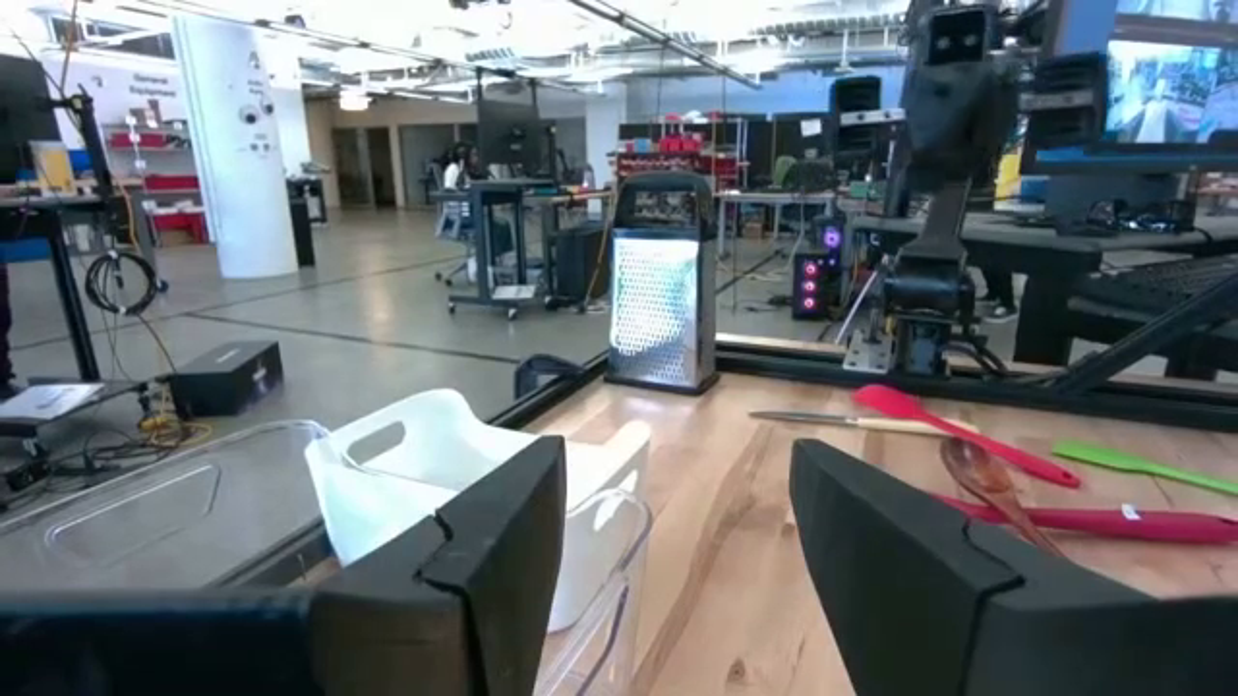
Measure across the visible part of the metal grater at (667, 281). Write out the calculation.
Physical size ≈ 11.4 cm
Opposite edges: (609, 281), (714, 282)
Apparent size = sqrt((714 - 609)^2 + (282 - 281)^2) = 105 px
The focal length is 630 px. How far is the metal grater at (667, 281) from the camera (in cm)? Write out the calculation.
Distance from the camera = focal length * physical size / apparent size = 630 * 11.4 / 105 = 68.4 cm
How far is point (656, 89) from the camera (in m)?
4.736
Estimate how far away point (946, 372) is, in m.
0.564
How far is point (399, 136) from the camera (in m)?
5.108
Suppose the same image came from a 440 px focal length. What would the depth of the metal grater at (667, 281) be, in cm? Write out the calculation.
Distance from the camera = focal length * physical size / apparent size = 440 * 11.4 / 105 = 47.8 cm
